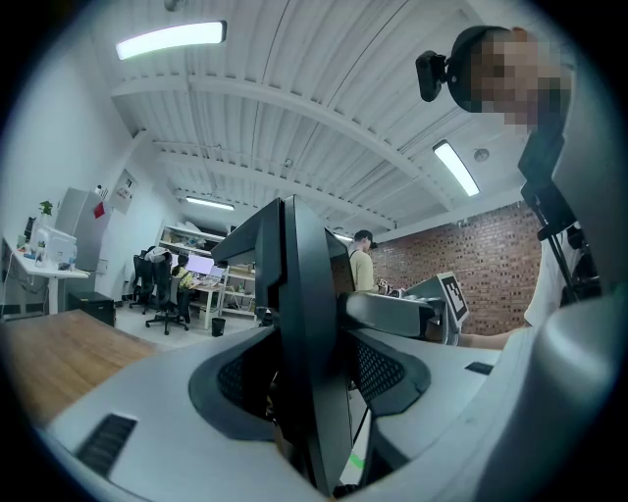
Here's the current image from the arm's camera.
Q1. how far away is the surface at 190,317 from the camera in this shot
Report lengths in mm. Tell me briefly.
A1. Relative to the camera, the surface at 190,317 sits at a depth of 2238 mm.

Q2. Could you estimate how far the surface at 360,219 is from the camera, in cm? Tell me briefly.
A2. The estimated depth of the surface at 360,219 from the camera is 364.5 cm.

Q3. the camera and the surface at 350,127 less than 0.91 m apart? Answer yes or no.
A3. no

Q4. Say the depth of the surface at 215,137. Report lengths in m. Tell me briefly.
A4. The surface at 215,137 lies at roughly 1.631 m from the camera.

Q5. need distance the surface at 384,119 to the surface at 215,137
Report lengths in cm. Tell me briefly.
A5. Straight-line distance, the surface at 384,119 to the surface at 215,137: 226.3 cm.

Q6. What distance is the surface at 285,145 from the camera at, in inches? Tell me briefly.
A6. The camera is separated from the surface at 285,145 by 71.3 in.

